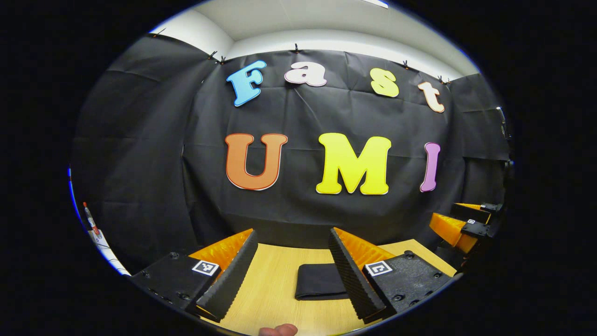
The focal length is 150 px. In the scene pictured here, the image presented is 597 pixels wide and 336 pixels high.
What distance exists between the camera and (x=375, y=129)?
1.958 feet

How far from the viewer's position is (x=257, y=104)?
0.65 meters

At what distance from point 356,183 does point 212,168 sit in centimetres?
67.8

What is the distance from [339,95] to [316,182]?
472mm

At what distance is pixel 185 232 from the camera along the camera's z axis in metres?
0.59

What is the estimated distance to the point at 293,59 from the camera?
628 millimetres

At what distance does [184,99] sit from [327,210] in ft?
3.34

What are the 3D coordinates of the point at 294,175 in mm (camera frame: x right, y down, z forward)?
(-14, 18, 635)

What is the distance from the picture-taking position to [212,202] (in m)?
0.65

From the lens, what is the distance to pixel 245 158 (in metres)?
0.65

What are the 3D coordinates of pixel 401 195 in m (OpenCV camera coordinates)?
(0.497, 0.134, 0.584)

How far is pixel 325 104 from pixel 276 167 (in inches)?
15.23

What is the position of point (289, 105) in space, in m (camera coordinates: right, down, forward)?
(-0.040, -0.349, 0.636)

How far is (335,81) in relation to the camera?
0.61 metres

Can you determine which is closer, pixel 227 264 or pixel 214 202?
pixel 227 264

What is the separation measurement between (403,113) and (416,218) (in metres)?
0.64

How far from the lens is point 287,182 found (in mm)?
637

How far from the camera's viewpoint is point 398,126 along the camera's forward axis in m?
0.58

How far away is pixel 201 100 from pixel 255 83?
33.6 centimetres

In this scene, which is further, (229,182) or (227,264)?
(229,182)
